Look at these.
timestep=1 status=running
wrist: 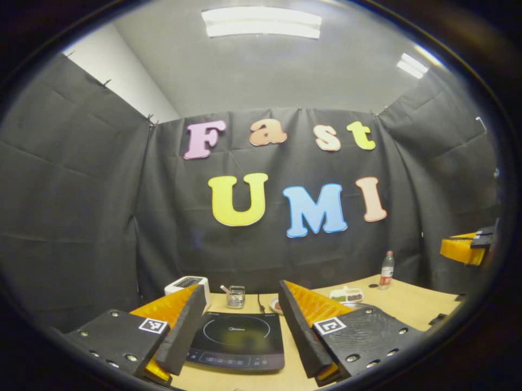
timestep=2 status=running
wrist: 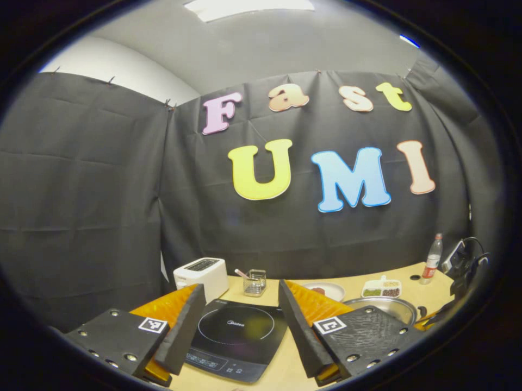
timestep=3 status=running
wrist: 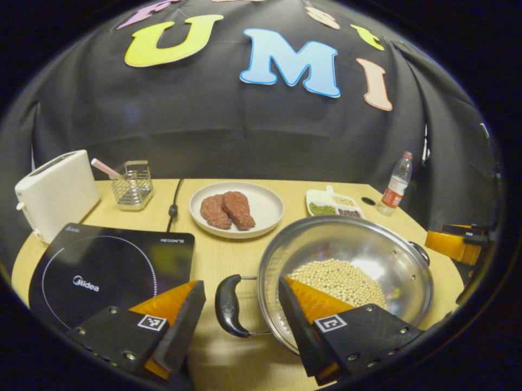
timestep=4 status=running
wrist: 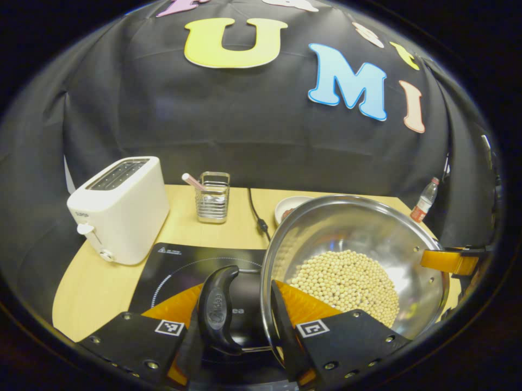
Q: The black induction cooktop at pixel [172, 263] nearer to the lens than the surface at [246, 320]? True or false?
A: false
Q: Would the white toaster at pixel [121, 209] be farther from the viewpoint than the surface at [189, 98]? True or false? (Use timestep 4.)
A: false
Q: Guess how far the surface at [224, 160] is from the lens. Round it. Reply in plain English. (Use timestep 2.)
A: Estimated at 0.95 m.
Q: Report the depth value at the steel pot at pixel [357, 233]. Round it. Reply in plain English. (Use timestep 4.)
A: It's roughly 0.24 m from the lens.
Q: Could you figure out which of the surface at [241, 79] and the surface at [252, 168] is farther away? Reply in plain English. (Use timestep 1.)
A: The surface at [241, 79] lies farther out.
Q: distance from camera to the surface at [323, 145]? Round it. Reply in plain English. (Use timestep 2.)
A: Approximately 0.82 m.
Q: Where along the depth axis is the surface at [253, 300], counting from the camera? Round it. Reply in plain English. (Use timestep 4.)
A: The depth is 0.21 m.
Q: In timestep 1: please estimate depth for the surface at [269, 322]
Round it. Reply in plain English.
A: Depth: 0.46 m.
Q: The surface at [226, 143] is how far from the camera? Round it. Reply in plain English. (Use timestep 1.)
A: It's 1.12 m away.
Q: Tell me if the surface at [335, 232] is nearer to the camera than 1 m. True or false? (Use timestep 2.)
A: true
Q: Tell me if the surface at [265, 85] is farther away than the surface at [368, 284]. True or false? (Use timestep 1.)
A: true
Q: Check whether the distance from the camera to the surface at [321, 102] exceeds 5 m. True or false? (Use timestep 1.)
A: false
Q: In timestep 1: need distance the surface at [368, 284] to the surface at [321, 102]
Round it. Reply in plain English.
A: Roughly 2.74 m.
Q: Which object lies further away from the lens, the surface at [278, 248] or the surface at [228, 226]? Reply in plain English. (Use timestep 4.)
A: The surface at [228, 226] is the farther one.
